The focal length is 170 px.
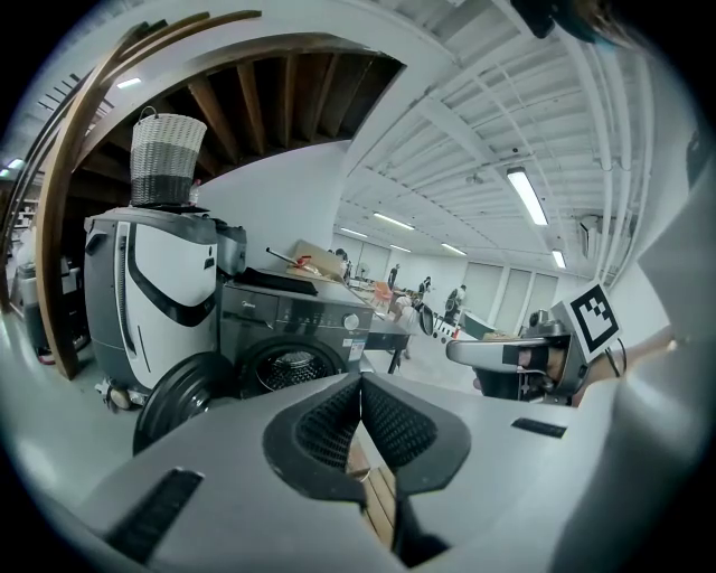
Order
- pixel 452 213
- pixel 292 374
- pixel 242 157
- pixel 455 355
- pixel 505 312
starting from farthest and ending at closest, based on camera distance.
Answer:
1. pixel 505 312
2. pixel 452 213
3. pixel 242 157
4. pixel 292 374
5. pixel 455 355

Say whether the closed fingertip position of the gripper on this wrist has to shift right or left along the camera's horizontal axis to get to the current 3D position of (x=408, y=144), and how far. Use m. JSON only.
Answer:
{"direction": "right", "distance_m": 0.618}

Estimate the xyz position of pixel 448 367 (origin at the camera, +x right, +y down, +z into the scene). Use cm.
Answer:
(150.5, 133.5, 249.3)

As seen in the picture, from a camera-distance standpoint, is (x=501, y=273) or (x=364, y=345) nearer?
(x=364, y=345)

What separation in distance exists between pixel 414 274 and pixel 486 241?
2.698 m

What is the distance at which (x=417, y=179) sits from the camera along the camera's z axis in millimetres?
2425

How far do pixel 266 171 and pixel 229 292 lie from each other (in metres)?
1.713

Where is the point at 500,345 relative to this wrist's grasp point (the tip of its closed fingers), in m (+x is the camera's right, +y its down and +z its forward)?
(0.128, 0.001, 0.019)

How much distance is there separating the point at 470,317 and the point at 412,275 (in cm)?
246.9

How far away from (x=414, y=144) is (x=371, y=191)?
1.741 m

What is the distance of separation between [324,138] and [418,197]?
211.9 centimetres

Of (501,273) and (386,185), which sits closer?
(386,185)

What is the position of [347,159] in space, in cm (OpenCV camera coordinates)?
(-14.6, -173.1, 194.6)

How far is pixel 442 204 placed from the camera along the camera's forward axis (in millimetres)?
2992

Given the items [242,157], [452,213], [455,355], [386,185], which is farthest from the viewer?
[452,213]

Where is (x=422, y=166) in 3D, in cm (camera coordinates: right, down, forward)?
(91.8, -175.5, 203.4)

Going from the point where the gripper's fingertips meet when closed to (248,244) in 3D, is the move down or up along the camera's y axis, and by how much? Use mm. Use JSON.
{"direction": "up", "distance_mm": 533}

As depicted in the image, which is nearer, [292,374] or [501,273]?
[292,374]

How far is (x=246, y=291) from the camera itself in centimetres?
52.2

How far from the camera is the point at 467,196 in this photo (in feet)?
7.793

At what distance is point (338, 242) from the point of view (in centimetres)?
614.1

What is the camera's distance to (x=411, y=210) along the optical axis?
373.2 centimetres

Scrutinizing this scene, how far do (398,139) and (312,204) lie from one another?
1.328 meters

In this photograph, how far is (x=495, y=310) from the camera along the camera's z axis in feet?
14.884

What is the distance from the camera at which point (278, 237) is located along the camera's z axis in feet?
5.823

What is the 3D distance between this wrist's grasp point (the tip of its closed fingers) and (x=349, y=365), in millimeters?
692

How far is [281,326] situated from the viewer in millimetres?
584
